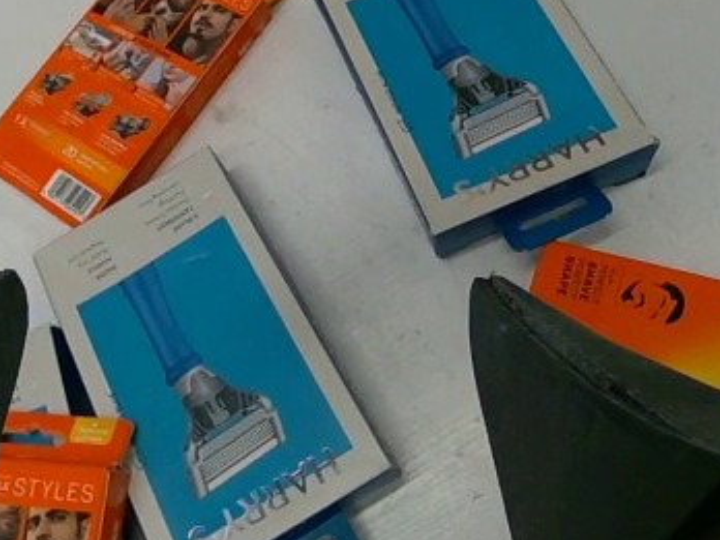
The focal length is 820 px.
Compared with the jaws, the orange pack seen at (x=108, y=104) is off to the left.
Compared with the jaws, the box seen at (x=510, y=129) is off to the right.
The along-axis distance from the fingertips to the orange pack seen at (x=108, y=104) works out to 25.5 cm.
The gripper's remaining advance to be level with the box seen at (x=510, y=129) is 19.5 cm.
